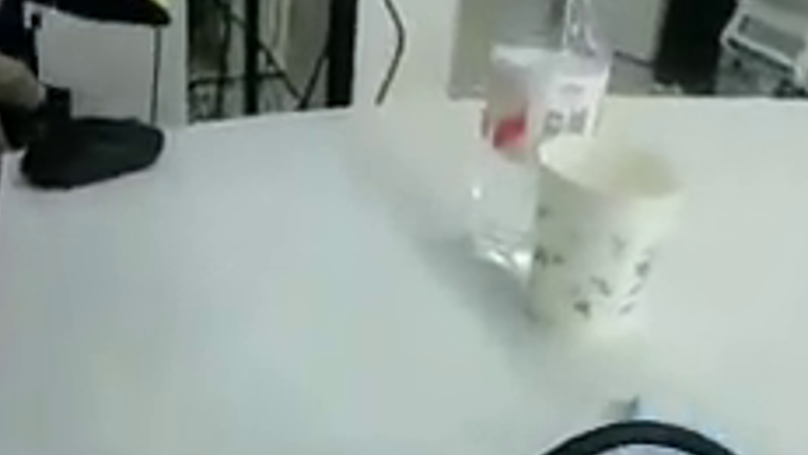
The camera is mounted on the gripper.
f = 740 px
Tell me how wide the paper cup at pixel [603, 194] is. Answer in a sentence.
From the image, the width of the paper cup at pixel [603, 194] is estimated at 5.8 cm.

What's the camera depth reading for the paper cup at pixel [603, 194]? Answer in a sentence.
The paper cup at pixel [603, 194] sits 30.6 cm from the camera.

